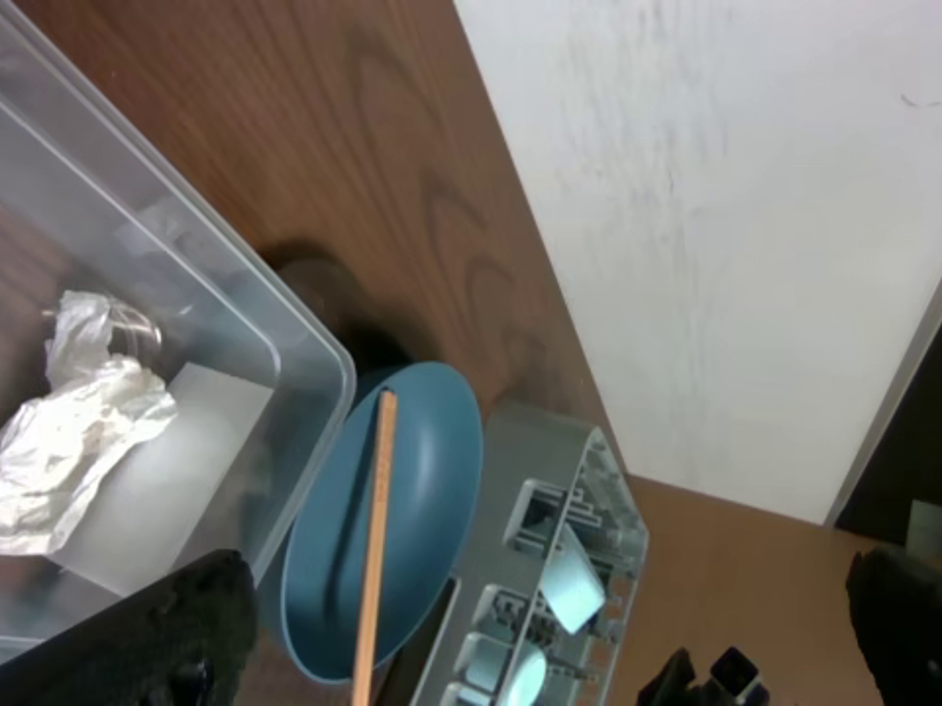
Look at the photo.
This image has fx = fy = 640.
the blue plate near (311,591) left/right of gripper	left
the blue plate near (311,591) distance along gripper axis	22.6 cm
